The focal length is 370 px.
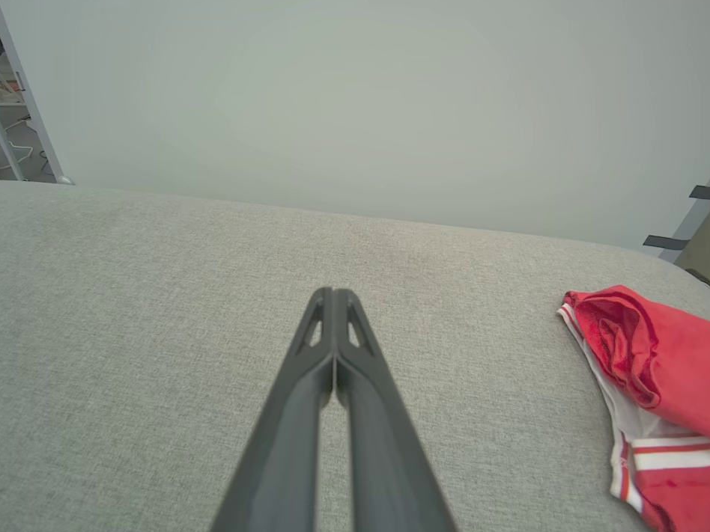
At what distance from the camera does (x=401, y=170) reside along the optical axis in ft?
2.080

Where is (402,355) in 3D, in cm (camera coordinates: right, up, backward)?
(3.4, -6.5, -27.5)

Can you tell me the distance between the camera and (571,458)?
0.230m

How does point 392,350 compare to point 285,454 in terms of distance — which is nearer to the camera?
point 285,454

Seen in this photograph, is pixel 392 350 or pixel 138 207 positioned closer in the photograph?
pixel 392 350

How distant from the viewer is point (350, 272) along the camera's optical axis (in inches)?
13.85

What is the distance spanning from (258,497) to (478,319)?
0.289 m

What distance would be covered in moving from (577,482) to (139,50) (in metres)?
0.772

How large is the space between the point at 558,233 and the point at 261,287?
0.555 m

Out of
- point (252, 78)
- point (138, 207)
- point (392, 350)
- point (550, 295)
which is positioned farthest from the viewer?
point (252, 78)

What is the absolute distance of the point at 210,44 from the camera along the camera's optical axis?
1.811 feet

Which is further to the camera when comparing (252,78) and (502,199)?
(502,199)

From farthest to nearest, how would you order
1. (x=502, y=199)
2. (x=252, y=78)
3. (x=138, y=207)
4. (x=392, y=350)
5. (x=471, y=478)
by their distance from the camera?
(x=502, y=199), (x=252, y=78), (x=138, y=207), (x=392, y=350), (x=471, y=478)

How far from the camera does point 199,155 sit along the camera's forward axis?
67.2 cm

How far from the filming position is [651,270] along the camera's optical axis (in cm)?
43.7

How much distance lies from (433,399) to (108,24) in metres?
0.731

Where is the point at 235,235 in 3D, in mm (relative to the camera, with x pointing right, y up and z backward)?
(-131, 34, -389)

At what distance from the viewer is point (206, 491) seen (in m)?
0.190

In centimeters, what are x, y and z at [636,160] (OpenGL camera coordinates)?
(41.7, 15.7, -57.5)

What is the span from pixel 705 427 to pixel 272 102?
24.42 inches

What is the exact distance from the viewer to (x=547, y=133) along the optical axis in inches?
22.41

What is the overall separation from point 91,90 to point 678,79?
0.924 meters

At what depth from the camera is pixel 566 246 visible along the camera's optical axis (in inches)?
18.09
